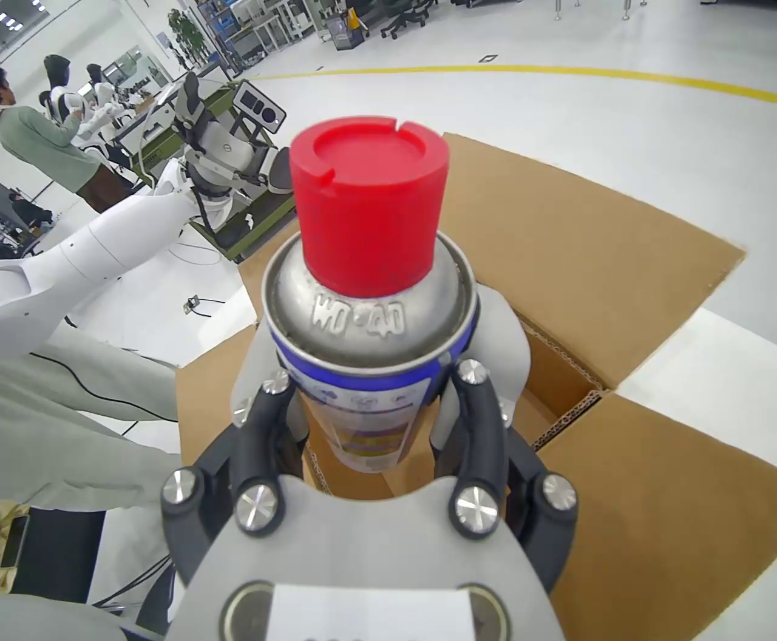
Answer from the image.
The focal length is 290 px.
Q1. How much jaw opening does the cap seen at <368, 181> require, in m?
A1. About 0.032 m, judging by the image.

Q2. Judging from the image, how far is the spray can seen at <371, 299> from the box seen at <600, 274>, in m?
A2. About 0.220 m, straight-line.

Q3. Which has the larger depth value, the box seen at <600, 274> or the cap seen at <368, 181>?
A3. The box sits farther back.

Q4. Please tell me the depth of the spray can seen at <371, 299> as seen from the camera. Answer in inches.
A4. Depth: 2.9 in.

